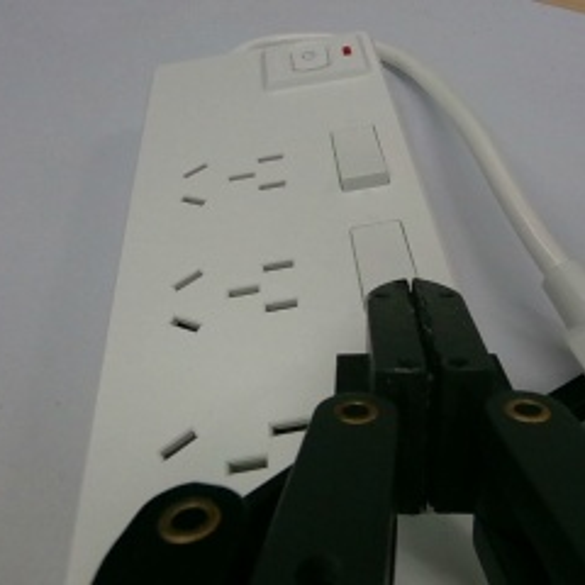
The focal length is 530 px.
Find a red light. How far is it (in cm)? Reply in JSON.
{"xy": [347, 49], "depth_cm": 19.2}
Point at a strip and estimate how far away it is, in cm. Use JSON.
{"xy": [215, 281], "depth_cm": 13.3}
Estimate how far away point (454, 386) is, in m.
0.075
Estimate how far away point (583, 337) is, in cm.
10.6
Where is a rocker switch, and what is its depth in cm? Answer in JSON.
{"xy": [381, 259], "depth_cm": 13.1}
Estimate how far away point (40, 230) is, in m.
0.188
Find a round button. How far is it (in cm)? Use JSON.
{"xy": [308, 57], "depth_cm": 19.1}
